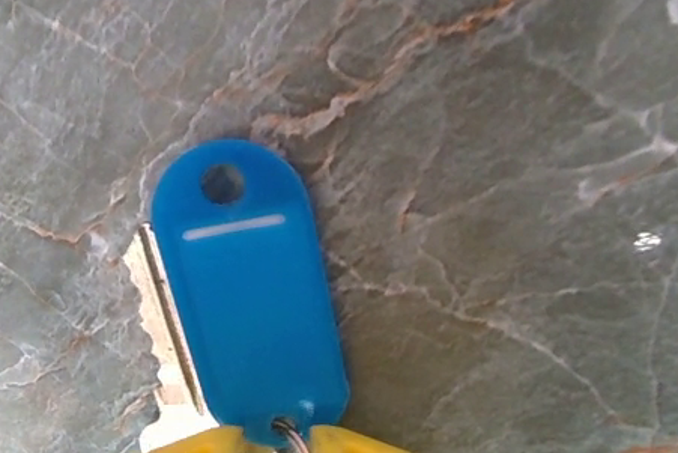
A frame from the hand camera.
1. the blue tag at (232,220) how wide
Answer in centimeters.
About 2.3 cm.
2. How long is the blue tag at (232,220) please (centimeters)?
Probably 4.3 cm.
